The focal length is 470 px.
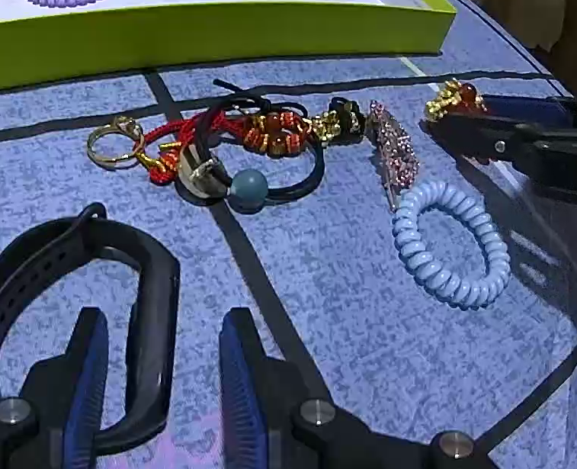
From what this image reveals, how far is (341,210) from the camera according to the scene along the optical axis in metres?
0.17

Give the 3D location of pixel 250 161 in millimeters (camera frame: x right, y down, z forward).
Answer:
(-14, -27, 172)

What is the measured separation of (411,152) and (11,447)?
18.4 cm

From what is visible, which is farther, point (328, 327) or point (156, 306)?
point (328, 327)

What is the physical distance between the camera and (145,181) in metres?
0.15

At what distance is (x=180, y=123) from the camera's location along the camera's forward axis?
0.17 m

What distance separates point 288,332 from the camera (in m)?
0.13

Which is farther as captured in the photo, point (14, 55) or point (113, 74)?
point (113, 74)

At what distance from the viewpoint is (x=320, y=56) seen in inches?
9.20

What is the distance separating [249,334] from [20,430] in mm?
57

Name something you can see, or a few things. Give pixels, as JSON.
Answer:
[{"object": "black band", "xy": [84, 287]}]

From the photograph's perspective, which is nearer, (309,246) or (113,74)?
(309,246)

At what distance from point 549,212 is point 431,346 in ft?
0.40

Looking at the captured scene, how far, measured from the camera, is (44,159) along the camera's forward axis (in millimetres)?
144

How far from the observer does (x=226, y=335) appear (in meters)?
0.12

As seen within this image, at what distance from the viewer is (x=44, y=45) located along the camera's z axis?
15.3 cm

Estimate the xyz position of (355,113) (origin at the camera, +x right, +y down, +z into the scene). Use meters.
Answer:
(0.030, -0.050, 0.194)

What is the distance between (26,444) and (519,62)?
1.267 ft
